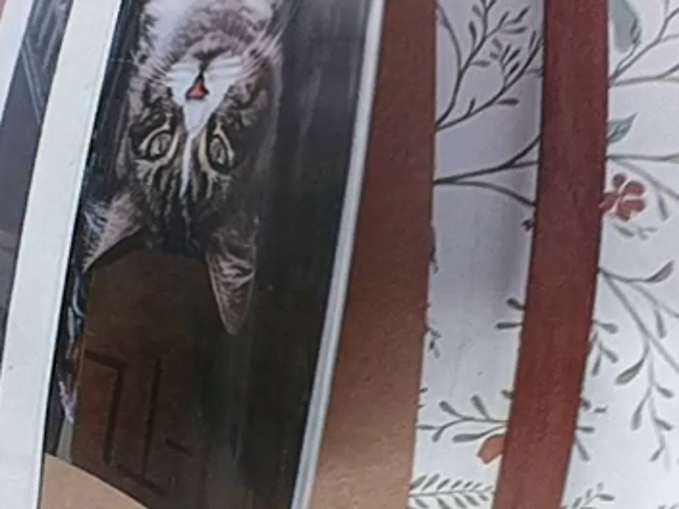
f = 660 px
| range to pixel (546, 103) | 21cm. |
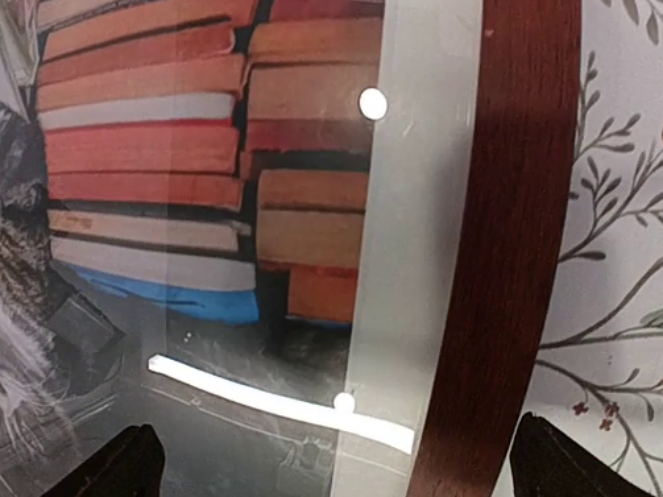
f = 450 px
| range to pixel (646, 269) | 9cm. |
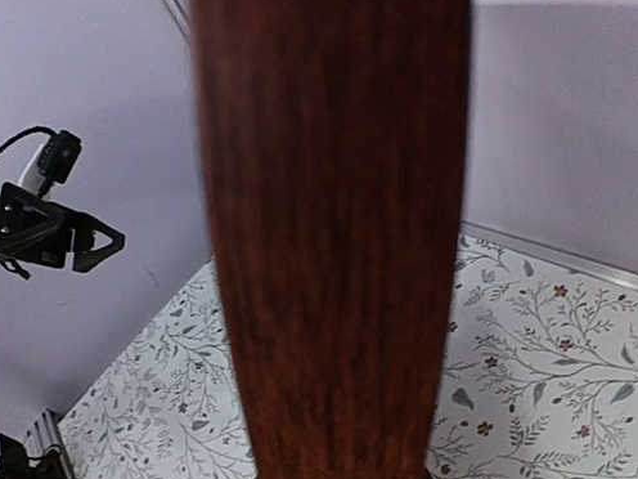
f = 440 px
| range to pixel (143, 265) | 84cm. |
